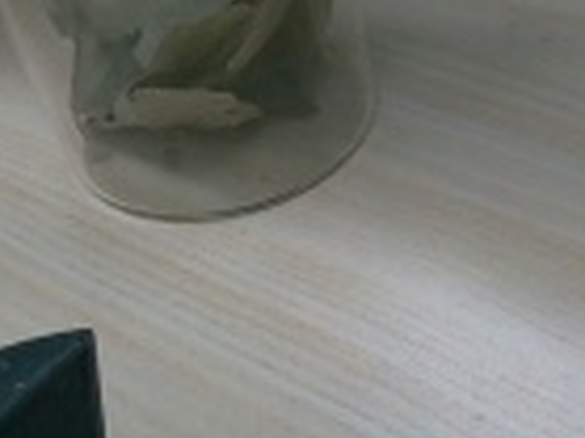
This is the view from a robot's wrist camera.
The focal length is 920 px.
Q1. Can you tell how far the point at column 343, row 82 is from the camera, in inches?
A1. 7.1 inches.

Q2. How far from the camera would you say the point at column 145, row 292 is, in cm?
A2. 17.1 centimetres.

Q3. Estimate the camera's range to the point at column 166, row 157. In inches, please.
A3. 6.9 inches.

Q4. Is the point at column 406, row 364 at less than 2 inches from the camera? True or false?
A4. False.

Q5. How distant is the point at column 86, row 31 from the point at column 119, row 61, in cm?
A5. 0.7 centimetres.

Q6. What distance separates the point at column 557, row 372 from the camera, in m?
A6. 0.140 metres.

